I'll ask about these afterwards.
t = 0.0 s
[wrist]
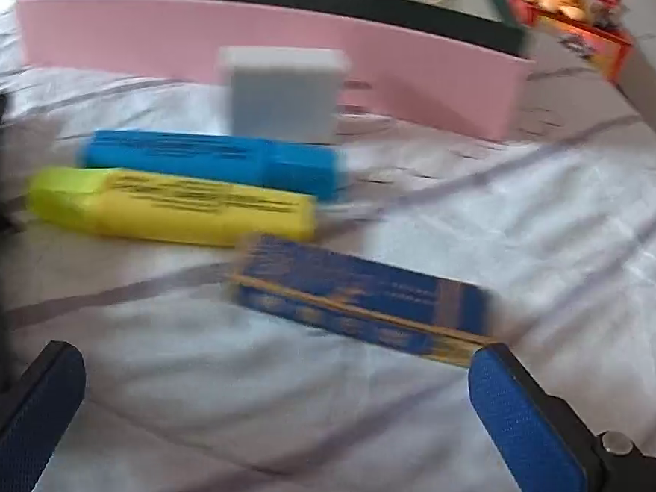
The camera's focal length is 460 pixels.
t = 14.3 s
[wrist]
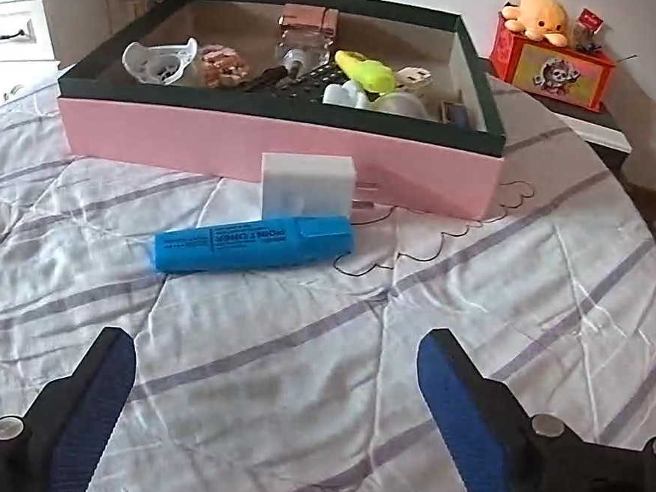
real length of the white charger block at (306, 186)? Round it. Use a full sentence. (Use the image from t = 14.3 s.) Measured end to end, the white charger block at (306, 186) is approximately 2 inches.
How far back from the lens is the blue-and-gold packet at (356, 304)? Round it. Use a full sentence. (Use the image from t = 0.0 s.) The blue-and-gold packet at (356, 304) appears at a camera distance of 5 inches.
